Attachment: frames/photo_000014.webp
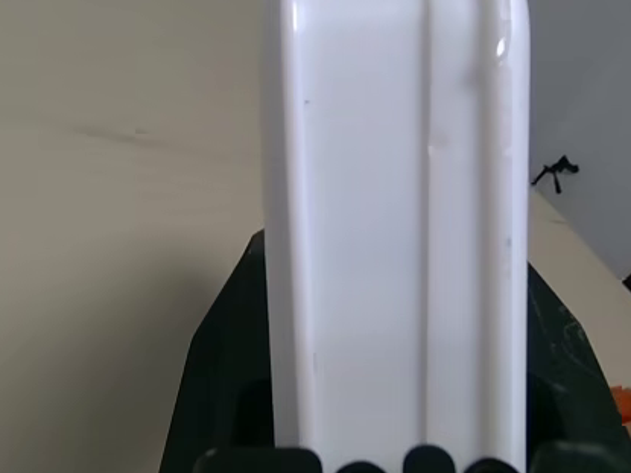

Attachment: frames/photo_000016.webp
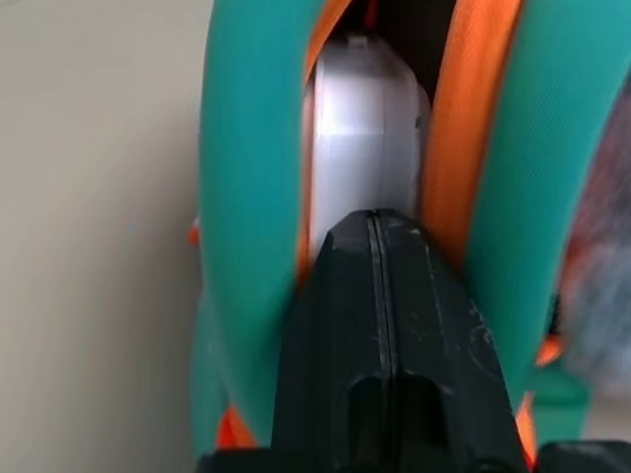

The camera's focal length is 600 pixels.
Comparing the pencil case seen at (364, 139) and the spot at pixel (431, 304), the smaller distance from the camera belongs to the spot at pixel (431, 304).
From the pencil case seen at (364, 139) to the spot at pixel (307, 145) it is 1.1 cm.
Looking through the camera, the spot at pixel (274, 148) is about 10.7 cm away.
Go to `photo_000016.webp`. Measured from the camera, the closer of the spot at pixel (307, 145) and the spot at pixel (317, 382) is the spot at pixel (317, 382).
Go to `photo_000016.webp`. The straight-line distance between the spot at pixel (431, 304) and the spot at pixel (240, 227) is 4.0 cm.
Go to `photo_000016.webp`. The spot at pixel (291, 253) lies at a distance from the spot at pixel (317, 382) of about 3.9 cm.
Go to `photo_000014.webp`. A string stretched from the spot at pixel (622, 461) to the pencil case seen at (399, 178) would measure 3.8 cm.
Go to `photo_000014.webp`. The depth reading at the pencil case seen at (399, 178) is 6.4 cm.
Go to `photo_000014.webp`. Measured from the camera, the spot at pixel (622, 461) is 6.3 cm away.
